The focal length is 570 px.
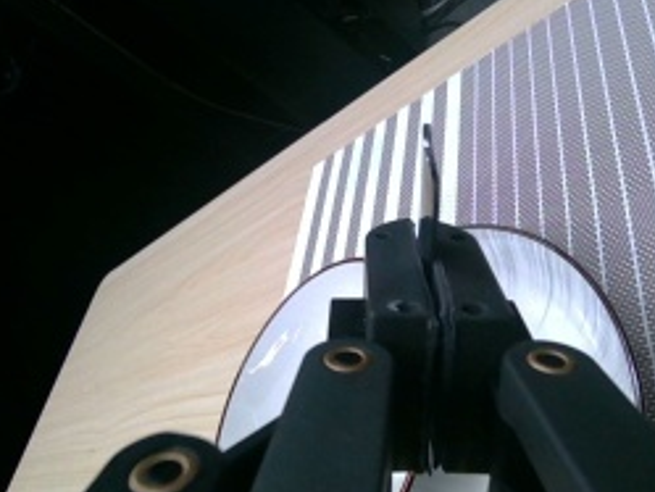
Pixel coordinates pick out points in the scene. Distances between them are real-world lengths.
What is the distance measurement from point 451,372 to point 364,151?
0.347 m

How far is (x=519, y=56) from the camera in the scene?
325 mm

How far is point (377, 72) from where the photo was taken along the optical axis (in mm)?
1703

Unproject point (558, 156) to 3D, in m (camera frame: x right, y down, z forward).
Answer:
(0.110, -0.043, 0.265)

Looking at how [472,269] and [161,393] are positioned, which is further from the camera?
[161,393]

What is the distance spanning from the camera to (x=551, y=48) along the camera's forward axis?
30.6 centimetres

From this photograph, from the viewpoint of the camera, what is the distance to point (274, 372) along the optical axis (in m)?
0.242

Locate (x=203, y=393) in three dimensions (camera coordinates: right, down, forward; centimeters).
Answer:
(-8.9, 10.7, 42.6)

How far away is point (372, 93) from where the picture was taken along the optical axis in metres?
0.454

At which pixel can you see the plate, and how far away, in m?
(577, 295), 0.196 m

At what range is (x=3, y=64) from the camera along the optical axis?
1429 millimetres

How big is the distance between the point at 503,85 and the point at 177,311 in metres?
0.362

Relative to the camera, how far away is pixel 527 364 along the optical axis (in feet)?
0.231

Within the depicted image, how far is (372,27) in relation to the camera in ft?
5.765

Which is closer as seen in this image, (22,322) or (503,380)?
(503,380)

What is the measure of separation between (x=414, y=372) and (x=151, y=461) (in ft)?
0.123

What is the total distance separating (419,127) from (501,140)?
0.259ft

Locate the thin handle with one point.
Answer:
[430, 177]

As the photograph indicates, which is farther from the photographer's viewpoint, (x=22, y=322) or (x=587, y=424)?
(x=22, y=322)
